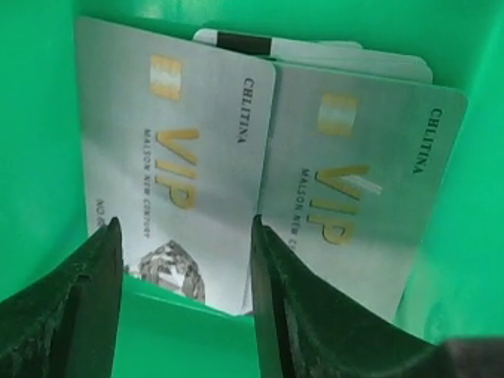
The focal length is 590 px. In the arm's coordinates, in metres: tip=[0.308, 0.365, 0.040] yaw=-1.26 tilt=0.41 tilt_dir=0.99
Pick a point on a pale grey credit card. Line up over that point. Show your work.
Pale grey credit card: pixel (173, 110)
Where the gripper would land: (201, 203)
Gap right in the picture ≈ -0.008 m
Gap up in the picture ≈ 0.028 m
Picture right, in the arm's axes = (cos(yaw), sin(yaw)) = (cos(-1.26), sin(-1.26)) = (0.306, -0.952)
Picture up, in the arm's axes = (-sin(yaw), cos(yaw)) = (0.952, 0.306)
Move = gap right * picture right + gap up * picture up = -0.008 * (0.306, -0.952) + 0.028 * (0.952, 0.306) = (0.024, 0.016) m
New position = tip + move = (0.308, 0.365) + (0.024, 0.016) = (0.332, 0.381) m
Distance to move = sqrt(0.024^2 + 0.016^2) = 0.029 m
Lined up already (within 0.02 m)? 0.029 >= 0.02, so no
